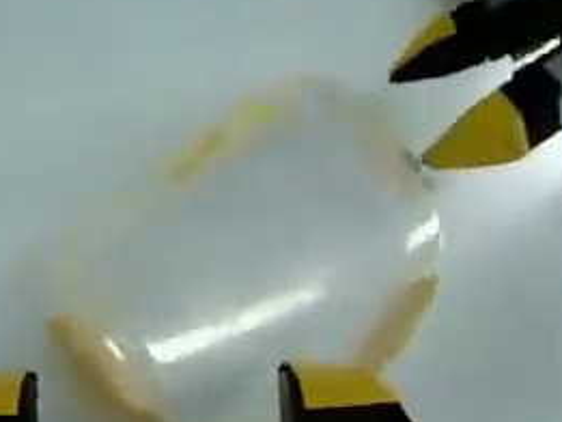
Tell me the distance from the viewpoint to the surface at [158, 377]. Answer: Around 0.194 m.
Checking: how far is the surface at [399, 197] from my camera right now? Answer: It's 0.331 m away.
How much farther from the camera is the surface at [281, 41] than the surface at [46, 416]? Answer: 0.167 m, approximately.
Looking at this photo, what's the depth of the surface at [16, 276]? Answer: I'd say 0.174 m.
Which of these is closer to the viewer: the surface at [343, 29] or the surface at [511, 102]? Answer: Closer: the surface at [511, 102]
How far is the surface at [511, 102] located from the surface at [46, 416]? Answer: I'd say 0.233 m.
